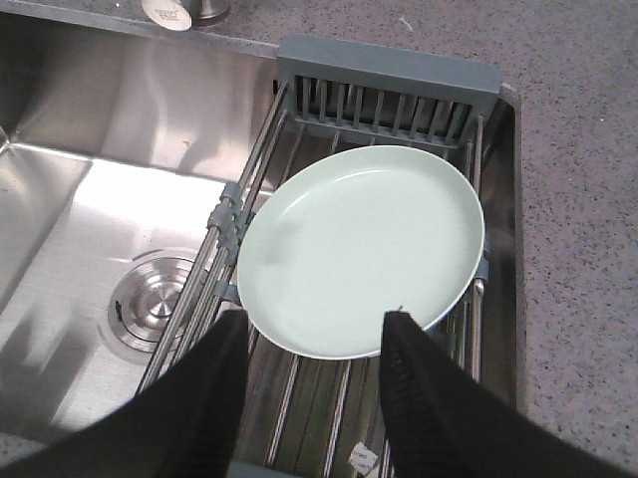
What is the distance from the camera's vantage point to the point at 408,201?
37.6 centimetres

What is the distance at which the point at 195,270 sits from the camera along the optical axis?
32.1cm

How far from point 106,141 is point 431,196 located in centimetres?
39.8

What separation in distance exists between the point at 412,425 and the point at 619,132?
0.382 m

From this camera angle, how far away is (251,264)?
363 millimetres

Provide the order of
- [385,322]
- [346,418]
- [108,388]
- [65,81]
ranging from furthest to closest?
[65,81]
[108,388]
[346,418]
[385,322]

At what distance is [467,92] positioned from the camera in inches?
16.32

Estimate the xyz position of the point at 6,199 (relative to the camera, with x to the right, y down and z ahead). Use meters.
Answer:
(-0.377, -0.030, 0.597)

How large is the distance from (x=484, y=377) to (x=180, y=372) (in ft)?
0.795

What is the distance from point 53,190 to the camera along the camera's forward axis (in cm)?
60.8

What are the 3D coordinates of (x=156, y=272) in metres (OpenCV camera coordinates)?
(-0.180, 0.053, 0.545)

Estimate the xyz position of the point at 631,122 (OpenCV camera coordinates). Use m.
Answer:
(0.248, -0.081, 0.394)

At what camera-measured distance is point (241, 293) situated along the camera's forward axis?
33.7 centimetres

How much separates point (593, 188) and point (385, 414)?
12.12 inches

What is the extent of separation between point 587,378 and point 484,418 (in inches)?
9.36

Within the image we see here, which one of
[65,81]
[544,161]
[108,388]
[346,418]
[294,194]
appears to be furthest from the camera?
[65,81]

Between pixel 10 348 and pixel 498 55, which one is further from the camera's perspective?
pixel 10 348

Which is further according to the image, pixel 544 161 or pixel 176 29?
pixel 176 29

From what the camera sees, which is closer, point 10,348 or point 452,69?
point 452,69

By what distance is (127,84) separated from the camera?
496mm

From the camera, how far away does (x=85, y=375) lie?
1.562ft

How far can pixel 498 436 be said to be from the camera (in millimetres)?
69

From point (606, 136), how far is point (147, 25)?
0.409 meters
